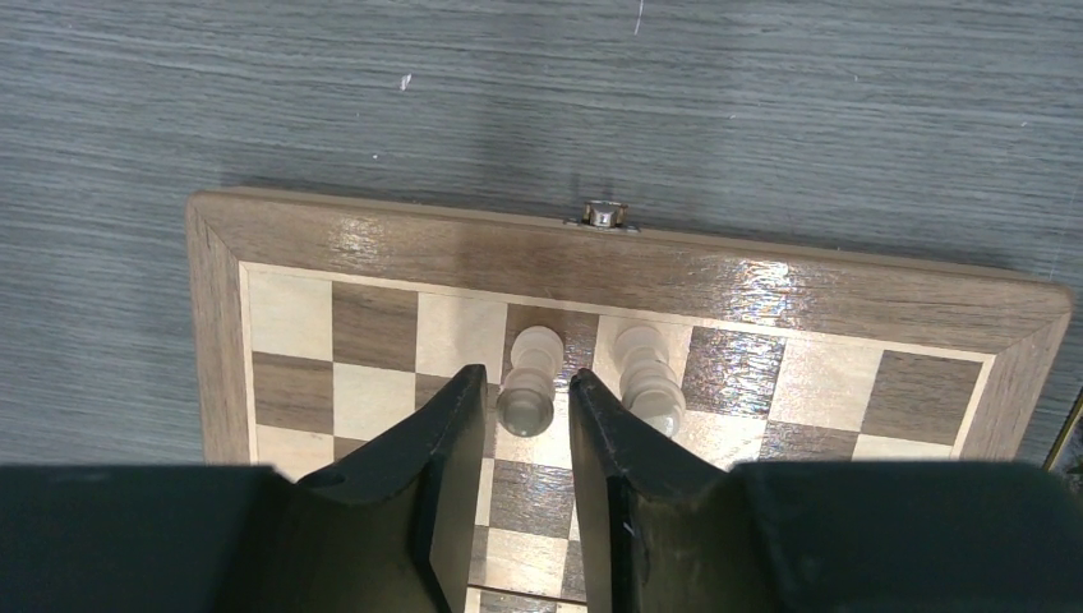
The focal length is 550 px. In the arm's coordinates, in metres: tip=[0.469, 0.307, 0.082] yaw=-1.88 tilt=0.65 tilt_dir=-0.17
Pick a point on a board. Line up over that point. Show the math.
Board: pixel (348, 335)
Going straight down, the gripper lands at: (523, 380)
Offset right in the picture ~ -0.067 m
Offset up in the picture ~ 0.000 m
Picture right, in the arm's axes = (cos(yaw), sin(yaw)) = (cos(-1.88), sin(-1.88)) = (-0.304, -0.953)
Picture up, in the arm's axes = (-sin(yaw), cos(yaw)) = (0.953, -0.304)
Move = offset right * picture right + offset up * picture up = -0.067 * (-0.304, -0.953) + 0.000 * (0.953, -0.304) = (0.020, 0.064) m
Target = tip + move = (0.469, 0.307) + (0.020, 0.064) = (0.489, 0.371) m
Length of the move = sqrt(0.020**2 + 0.064**2) = 0.067 m
Lined up to begin with (within 0.02 m)? 0.067 >= 0.02, so no
